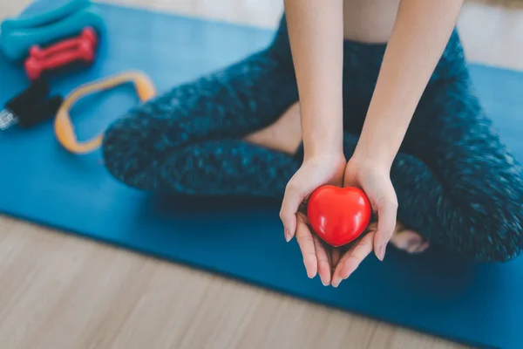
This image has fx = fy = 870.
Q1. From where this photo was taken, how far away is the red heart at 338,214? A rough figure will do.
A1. around 4 feet

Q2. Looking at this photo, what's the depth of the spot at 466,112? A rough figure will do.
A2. around 4 feet

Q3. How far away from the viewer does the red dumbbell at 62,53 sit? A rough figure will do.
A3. around 5 feet

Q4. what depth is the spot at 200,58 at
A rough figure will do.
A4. around 5 feet

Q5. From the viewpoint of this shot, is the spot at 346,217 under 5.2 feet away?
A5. yes

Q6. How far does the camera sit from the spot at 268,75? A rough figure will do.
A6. around 5 feet

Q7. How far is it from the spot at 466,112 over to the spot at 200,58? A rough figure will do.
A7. around 2 feet

